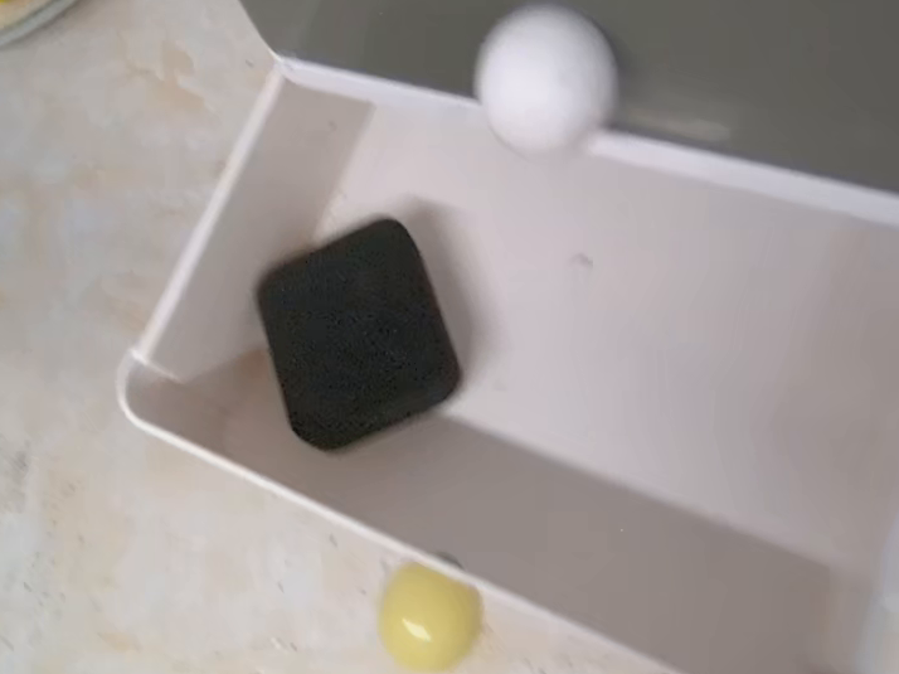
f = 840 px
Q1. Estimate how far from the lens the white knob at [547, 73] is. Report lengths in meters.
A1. 0.170 m, roughly.

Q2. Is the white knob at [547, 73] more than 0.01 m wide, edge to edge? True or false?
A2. true

